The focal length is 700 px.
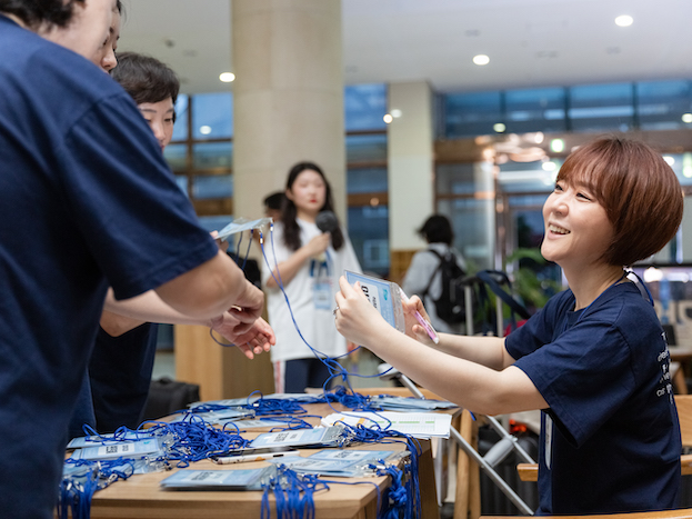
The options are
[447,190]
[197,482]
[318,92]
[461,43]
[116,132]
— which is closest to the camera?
[116,132]

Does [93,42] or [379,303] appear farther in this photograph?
[379,303]

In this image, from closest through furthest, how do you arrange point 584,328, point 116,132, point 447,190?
point 116,132
point 584,328
point 447,190

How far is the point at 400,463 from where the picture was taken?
1.19m

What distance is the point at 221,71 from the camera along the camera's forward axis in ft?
37.3

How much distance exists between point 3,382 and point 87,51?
458 mm

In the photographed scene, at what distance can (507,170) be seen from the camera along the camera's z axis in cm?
1203

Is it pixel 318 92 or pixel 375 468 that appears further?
pixel 318 92

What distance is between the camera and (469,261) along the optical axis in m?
11.9

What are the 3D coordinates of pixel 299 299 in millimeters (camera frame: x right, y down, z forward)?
(-236, 203, 3560)

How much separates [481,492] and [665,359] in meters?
1.42

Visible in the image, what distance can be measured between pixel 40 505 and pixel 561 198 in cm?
113

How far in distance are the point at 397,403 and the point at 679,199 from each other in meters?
0.80

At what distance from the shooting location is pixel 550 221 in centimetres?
149

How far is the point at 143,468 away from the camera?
3.88 feet

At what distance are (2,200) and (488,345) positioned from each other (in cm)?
120

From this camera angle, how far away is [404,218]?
1201 centimetres

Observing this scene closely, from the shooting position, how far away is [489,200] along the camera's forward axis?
1219cm

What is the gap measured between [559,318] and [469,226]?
35.8 ft

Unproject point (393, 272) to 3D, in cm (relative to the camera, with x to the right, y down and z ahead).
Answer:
(81, 23, 1195)

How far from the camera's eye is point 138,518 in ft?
3.43

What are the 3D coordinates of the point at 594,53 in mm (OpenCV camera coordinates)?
(3662, -3024, 10390)

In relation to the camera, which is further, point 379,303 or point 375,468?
point 379,303
